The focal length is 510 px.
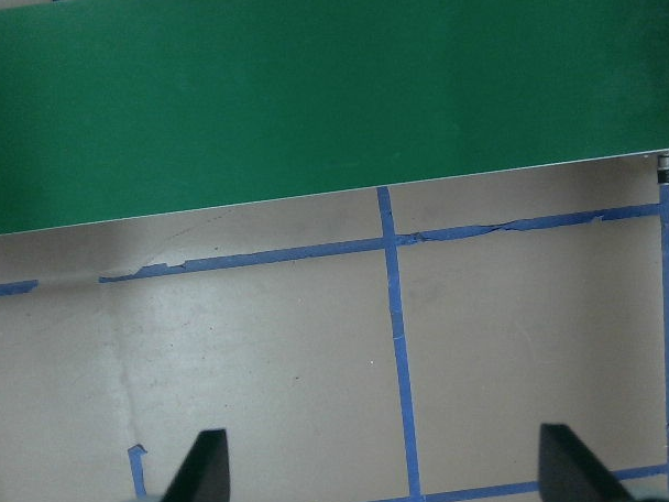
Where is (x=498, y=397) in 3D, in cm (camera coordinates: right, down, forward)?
(14.9, 13.3, 45.7)

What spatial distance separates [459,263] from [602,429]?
0.679ft

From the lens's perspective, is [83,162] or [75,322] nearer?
[83,162]

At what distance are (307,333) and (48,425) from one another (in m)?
0.249

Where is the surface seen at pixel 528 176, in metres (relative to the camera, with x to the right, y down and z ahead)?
(0.165, -0.063, 0.430)

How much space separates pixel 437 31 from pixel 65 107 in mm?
265

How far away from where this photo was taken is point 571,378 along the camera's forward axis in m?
0.454

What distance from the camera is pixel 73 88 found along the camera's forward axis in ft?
1.179

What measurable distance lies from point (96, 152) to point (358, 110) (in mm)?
187

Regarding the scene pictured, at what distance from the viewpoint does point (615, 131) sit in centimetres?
35.5

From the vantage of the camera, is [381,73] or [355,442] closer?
[381,73]

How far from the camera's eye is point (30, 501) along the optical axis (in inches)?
18.59

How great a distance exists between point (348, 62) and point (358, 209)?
126 millimetres

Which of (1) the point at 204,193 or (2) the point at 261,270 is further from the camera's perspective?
(2) the point at 261,270

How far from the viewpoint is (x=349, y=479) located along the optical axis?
1.536 feet

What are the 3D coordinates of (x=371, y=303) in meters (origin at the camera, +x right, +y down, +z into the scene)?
(0.032, 0.046, 0.445)

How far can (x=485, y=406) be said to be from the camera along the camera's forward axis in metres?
0.458

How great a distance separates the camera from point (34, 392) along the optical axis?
0.458m

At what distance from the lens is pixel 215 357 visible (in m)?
0.453

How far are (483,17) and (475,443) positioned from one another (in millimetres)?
357

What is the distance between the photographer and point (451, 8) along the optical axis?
1.137 feet
